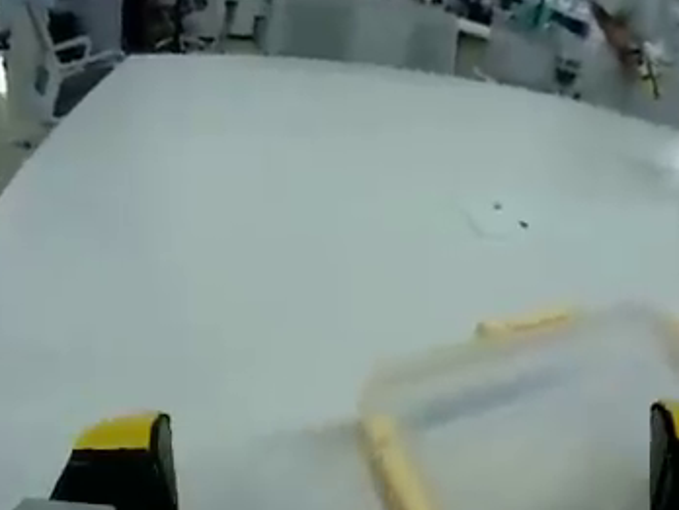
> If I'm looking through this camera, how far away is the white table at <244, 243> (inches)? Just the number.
11.8
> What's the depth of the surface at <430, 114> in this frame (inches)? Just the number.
23.7
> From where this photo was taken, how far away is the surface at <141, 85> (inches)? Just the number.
22.3
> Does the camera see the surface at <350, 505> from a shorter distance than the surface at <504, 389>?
yes
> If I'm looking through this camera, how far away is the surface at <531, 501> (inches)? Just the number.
6.4
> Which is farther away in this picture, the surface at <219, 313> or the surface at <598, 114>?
surface at <598, 114>
